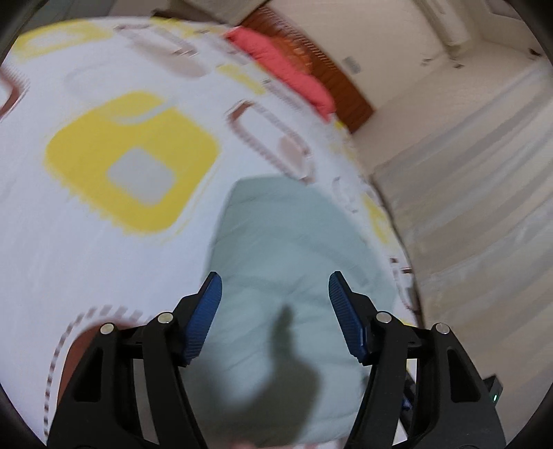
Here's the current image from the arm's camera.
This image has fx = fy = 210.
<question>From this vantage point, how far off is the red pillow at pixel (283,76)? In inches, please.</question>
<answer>Somewhere near 40.7 in.</answer>
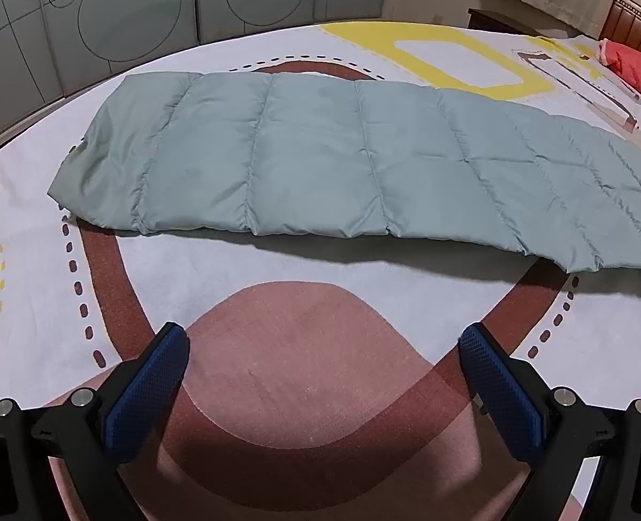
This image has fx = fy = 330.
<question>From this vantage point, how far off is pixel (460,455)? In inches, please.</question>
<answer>Somewhere near 3.3 in.</answer>
